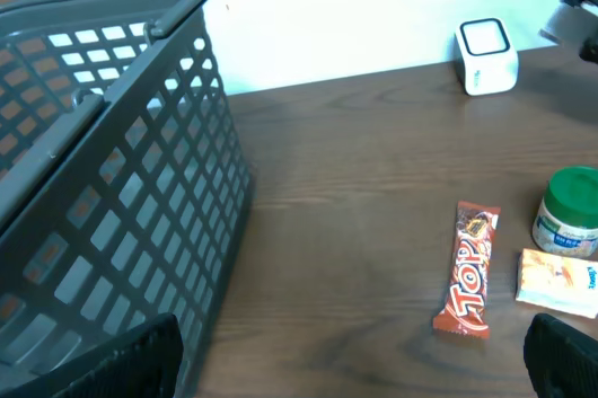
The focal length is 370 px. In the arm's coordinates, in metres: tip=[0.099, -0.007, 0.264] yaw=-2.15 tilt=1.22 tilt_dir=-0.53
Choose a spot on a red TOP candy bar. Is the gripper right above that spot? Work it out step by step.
Red TOP candy bar: at (458, 319)
Going straight down, the gripper lands: below the image
Offset right in the image ≈ 0.074 m
Offset up in the image ≈ 0.127 m
Image right, in the arm's axes = (cos(yaw), sin(yaw)) = (cos(-2.15), sin(-2.15)) = (-0.547, -0.837)
Image up, in the arm's axes = (-sin(yaw), cos(yaw)) = (0.837, -0.547)
Move = offset right × image right + offset up × image up = 0.074 × (-0.547, -0.837) + 0.127 × (0.837, -0.547) = (0.066, -0.131) m
Target = tip + move = (0.099, -0.007) + (0.066, -0.131) = (0.165, -0.138) m
Length of the move = √(0.066² + (-0.131)²) = 0.147 m
Lined up (within 0.02 m)? 0.147 ≥ 0.02, so no
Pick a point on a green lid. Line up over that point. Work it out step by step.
Green lid: at (585, 193)
Going straight down, the gripper lands: below the image
Offset right in the image ≈ 0.209 m
Offset up in the image ≈ 0.218 m
Image right, in the arm's axes = (cos(yaw), sin(yaw)) = (cos(-2.15), sin(-2.15)) = (-0.547, -0.837)
Image up, in the arm's axes = (-sin(yaw), cos(yaw)) = (0.837, -0.547)
Move = offset right × image right + offset up × image up = 0.209 × (-0.547, -0.837) + 0.218 × (0.837, -0.547) = (0.068, -0.294) m
Target = tip + move = (0.099, -0.007) + (0.068, -0.294) = (0.167, -0.301) m
Length of the move = √(0.068² + (-0.294)²) = 0.302 m
Lined up to begin with (within 0.02 m)? 0.302 ≥ 0.02, so no
